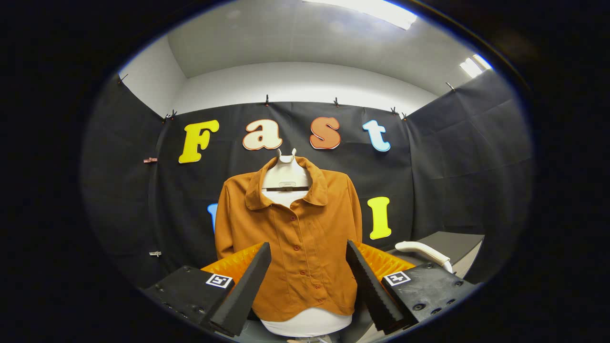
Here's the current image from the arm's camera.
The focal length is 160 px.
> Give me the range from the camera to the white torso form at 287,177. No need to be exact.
Roughly 0.44 m
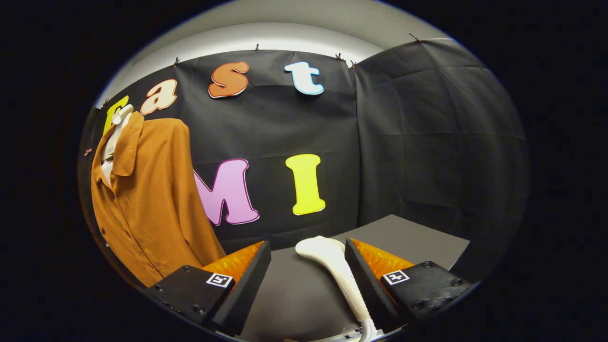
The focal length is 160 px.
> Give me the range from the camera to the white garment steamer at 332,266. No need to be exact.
Roughly 0.22 m
